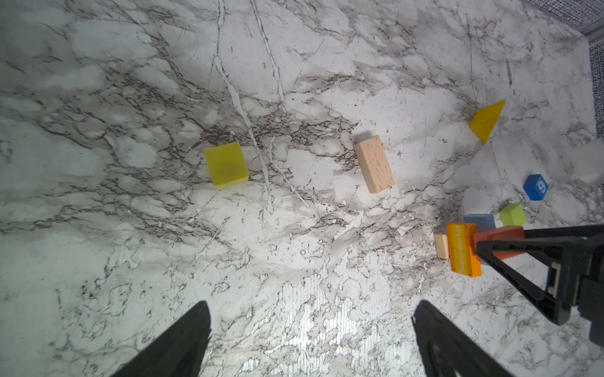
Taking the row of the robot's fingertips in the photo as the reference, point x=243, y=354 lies below it.
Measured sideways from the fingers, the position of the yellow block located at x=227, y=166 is 6.8 cm to the left.
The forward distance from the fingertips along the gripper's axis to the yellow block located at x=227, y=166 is 10.9 cm.
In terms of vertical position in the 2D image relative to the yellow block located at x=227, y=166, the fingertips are further down.
